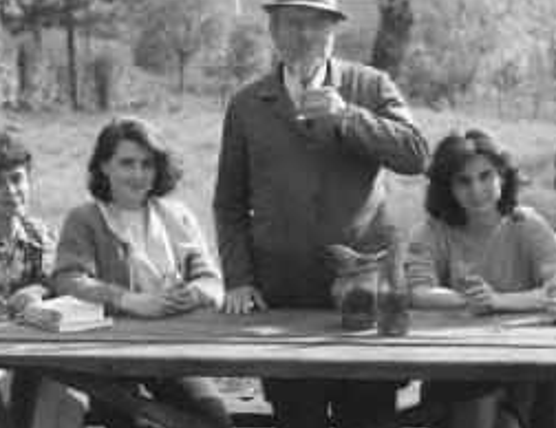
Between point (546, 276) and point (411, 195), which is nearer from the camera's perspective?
point (546, 276)

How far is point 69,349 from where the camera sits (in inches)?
136

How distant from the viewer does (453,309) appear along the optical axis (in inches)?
154

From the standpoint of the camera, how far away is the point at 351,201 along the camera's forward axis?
4.06 meters

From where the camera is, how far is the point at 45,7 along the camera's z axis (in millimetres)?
32844

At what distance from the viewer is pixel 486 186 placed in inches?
155

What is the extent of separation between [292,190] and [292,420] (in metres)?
0.70

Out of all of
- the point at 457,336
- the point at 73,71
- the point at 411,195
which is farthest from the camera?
the point at 73,71

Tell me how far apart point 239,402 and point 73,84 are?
82.3 ft

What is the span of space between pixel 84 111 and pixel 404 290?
24.8 metres

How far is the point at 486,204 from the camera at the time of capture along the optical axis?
4.00 meters

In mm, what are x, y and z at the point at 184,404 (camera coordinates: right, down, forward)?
(-291, 592, 4067)

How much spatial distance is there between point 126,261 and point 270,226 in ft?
1.51

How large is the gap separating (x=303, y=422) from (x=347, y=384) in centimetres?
18

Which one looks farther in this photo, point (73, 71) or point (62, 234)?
point (73, 71)

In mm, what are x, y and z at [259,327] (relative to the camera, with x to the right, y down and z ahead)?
(-53, 321, 3709)

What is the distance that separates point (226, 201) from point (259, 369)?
1.02 meters

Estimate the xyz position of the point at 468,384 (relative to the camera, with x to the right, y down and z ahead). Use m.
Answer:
(0.54, 0.49, 3.73)

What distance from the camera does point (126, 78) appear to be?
30.8 m

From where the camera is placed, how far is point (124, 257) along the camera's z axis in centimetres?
409

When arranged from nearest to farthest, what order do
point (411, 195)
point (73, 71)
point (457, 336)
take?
point (457, 336) < point (411, 195) < point (73, 71)

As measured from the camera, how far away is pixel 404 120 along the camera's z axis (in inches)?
158

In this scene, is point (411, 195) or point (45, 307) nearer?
point (45, 307)
